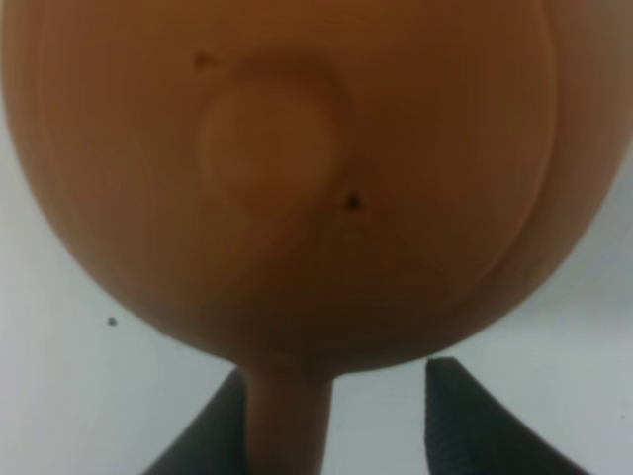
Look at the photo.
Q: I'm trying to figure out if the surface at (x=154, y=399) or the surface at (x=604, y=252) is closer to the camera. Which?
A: the surface at (x=604, y=252)
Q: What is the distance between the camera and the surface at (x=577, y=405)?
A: approx. 14.3 cm
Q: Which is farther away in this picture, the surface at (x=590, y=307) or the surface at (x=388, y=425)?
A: the surface at (x=388, y=425)
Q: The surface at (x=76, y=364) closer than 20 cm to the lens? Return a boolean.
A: true
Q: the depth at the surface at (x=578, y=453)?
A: approx. 14.8 cm
